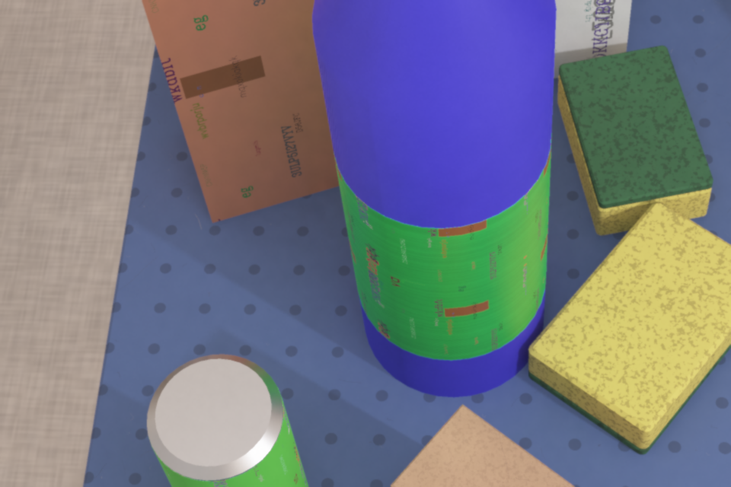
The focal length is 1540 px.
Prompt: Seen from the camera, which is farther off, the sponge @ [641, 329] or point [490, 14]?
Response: The sponge @ [641, 329]

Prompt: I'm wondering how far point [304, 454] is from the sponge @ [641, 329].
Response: Approximately 16.7 centimetres

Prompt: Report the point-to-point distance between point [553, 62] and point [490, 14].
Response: Approximately 5.2 centimetres

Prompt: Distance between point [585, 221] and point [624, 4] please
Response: Approximately 11.0 centimetres

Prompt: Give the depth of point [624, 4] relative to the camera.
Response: Approximately 77.2 centimetres

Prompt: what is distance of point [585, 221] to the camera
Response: Approximately 77.4 centimetres

